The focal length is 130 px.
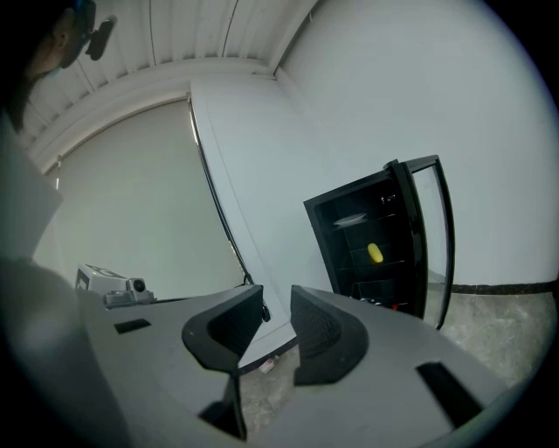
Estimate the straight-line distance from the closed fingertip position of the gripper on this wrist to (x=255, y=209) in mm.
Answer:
814

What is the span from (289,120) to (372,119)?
2.503 ft

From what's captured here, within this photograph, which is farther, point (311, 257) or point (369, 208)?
point (311, 257)

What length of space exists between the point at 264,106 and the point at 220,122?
0.50 meters

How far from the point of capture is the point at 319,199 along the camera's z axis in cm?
52.6

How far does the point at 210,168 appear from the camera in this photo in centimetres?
80.1

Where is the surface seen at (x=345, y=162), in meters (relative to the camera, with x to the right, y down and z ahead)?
(0.582, -0.540, 1.044)

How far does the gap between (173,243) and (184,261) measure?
0.489 feet

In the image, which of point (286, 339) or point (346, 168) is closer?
point (286, 339)

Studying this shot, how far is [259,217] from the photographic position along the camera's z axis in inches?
35.33

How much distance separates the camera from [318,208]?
1.869ft

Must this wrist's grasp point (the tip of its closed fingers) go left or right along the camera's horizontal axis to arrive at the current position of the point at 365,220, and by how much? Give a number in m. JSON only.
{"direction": "right", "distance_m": 0.406}

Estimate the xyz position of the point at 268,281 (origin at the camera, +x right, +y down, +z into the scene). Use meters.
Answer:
(-0.078, 0.402, 0.869)

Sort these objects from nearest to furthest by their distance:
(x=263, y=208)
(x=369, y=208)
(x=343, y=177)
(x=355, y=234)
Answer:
1. (x=369, y=208)
2. (x=355, y=234)
3. (x=263, y=208)
4. (x=343, y=177)

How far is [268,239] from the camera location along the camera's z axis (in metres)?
0.90

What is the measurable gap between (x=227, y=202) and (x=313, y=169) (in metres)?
0.80

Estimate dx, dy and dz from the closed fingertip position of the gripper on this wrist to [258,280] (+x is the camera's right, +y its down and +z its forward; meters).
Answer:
(-0.139, 0.333, 0.737)

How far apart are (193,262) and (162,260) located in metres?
0.23

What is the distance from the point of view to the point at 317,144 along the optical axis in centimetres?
118.7

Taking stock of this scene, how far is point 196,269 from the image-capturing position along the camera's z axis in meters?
0.83

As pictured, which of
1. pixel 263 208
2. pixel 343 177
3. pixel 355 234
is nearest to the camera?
pixel 355 234

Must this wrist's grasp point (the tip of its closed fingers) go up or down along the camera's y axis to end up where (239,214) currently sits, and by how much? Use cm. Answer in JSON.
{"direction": "up", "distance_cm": 10.8}

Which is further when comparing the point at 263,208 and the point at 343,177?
the point at 343,177

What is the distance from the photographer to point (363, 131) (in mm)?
819

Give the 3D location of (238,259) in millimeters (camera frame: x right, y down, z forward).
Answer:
(-310, 275, 958)

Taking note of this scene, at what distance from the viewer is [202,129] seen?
798 mm

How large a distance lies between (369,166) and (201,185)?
4.414ft
